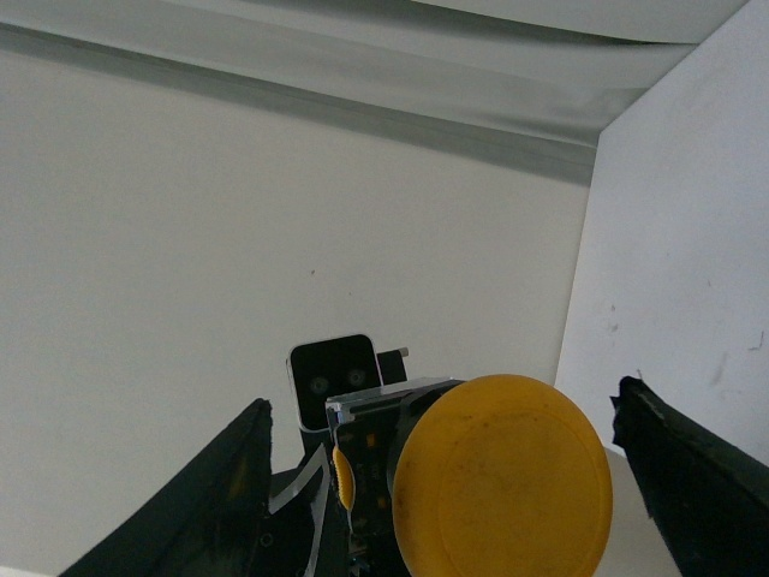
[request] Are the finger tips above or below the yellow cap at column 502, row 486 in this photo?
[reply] above
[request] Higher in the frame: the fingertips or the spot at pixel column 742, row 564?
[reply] the fingertips
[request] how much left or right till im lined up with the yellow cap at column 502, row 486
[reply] right by 0.010 m
